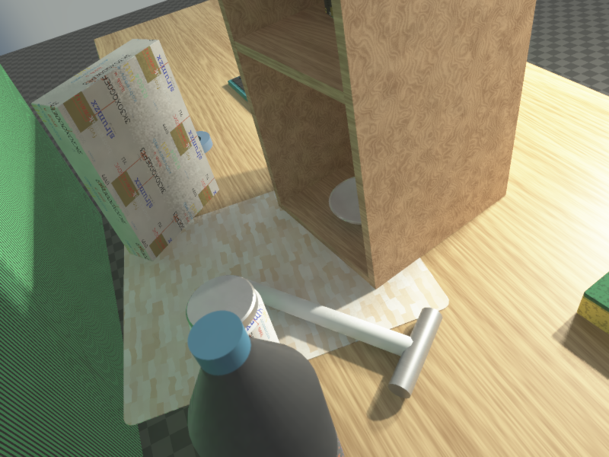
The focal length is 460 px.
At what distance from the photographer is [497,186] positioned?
682 mm

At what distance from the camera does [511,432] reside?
0.468 meters

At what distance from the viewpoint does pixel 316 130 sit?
0.738 m

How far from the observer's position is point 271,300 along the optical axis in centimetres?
61.9

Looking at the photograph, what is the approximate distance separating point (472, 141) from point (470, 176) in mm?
58

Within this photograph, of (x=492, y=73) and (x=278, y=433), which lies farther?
(x=492, y=73)

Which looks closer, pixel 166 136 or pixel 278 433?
pixel 278 433

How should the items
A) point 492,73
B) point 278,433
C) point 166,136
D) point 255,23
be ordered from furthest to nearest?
point 166,136, point 255,23, point 492,73, point 278,433

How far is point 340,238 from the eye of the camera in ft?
2.264

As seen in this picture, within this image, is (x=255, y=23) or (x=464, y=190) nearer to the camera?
(x=255, y=23)

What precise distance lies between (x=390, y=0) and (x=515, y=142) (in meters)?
0.501

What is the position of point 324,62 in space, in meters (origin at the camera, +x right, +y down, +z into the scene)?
(0.022, -0.178, 0.490)

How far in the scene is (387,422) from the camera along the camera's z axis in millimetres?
498

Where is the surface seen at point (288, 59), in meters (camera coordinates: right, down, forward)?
(-0.018, -0.189, 0.513)

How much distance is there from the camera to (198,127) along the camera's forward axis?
3.432 feet

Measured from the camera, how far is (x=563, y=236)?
0.634m

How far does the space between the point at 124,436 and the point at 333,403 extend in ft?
2.928

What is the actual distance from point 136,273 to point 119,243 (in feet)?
4.228

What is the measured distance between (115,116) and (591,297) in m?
0.638

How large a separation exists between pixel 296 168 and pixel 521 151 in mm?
386

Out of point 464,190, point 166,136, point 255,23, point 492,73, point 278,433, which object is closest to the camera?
point 278,433

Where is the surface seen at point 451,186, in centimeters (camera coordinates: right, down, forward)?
(19.4, -5.5, 60.6)

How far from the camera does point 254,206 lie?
0.804 meters
